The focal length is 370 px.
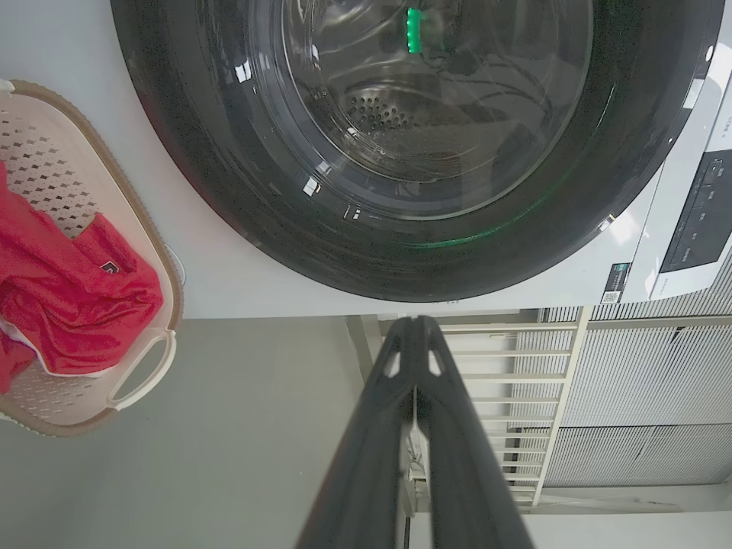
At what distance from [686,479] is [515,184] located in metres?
3.33

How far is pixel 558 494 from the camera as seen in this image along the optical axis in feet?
8.59

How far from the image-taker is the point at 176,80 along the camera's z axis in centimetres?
35.8

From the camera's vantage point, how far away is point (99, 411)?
1.400 ft

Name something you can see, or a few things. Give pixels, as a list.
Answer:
- door (413, 153)

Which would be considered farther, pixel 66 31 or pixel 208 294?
pixel 208 294

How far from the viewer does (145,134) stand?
0.41 meters

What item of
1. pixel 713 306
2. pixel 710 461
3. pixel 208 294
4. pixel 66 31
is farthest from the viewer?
pixel 710 461

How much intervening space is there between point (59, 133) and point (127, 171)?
66mm

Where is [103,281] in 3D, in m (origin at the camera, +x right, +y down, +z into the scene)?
(-0.303, 0.009, 0.464)

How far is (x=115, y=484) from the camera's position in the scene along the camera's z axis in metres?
0.60

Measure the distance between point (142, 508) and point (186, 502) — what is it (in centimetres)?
13.0

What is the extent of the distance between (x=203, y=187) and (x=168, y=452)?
58.0 centimetres

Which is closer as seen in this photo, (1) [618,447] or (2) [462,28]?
(2) [462,28]

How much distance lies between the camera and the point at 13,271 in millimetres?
394

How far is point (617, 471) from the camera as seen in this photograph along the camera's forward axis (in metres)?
2.40

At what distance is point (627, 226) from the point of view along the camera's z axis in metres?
0.41

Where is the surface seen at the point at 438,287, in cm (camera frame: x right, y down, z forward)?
(9.1, 1.7, 45.7)
